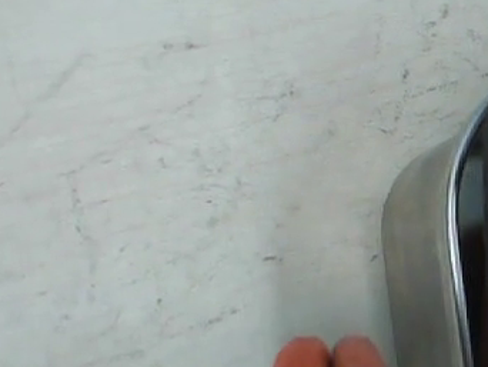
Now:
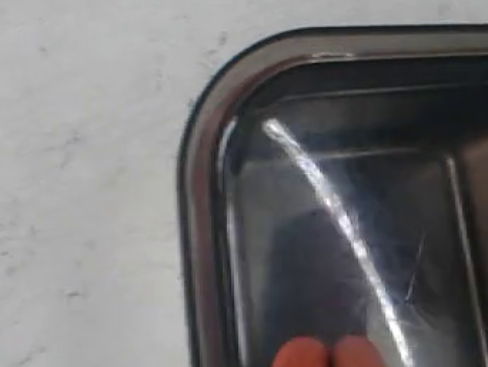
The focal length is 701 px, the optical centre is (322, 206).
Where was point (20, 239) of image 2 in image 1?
[225, 188]
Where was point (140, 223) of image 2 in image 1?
[342, 193]
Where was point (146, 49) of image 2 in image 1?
[370, 8]
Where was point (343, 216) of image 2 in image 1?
moved
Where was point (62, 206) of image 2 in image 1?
[269, 161]
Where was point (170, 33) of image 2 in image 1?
out of view
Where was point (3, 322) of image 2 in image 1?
[198, 274]
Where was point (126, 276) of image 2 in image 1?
[322, 247]
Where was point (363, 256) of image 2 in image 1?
moved
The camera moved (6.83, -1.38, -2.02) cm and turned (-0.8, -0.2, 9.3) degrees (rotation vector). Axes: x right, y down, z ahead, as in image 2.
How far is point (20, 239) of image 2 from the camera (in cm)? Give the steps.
Same point in image 1: (225, 188)
Lens distortion: small
Without the rotation = (225, 188) rotated by (0.8, 0.2, -9.3) degrees = (225, 194)
Shift in x = 225 - 20 = 205 px
Pixels from centre = 225 - 322 = -97 px
Depth = (focal length · move right - pixels from centre · move ahead) / shift = (701 · 6.83 - (-97) · (-2.02)) / 205 = (4787.83 - 195.94) / 205 = 4591.89 / 205 = 22.4 cm
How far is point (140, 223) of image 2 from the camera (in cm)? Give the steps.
Same point in image 1: (342, 193)
Lens distortion: small
Without the rotation = (342, 193) rotated by (0.8, 0.2, -9.3) degrees = (341, 180)
Shift in x = 341 - 140 = 201 px
Pixels from centre = 341 - 322 = 19 px
Depth = (focal length · move right - pixels from centre · move ahead) / shift = (701 · 6.83 - 19 · (-2.02)) / 201 = (4787.83 - (-38.38)) / 201 = 4826.21 / 201 = 24.0 cm
